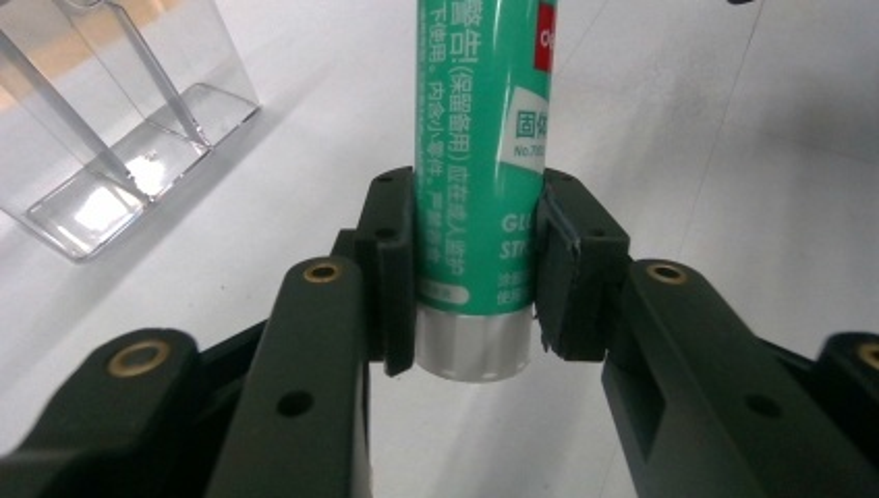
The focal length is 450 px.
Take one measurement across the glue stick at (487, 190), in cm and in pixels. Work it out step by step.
Real size ≈ 2.6 cm
Endpoints: (415, 189), (539, 191)
Size in the image = √((539 - 415)² + (191 - 189)²) = 124 px
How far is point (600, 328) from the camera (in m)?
0.089
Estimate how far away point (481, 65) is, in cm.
8.3
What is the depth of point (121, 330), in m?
0.187
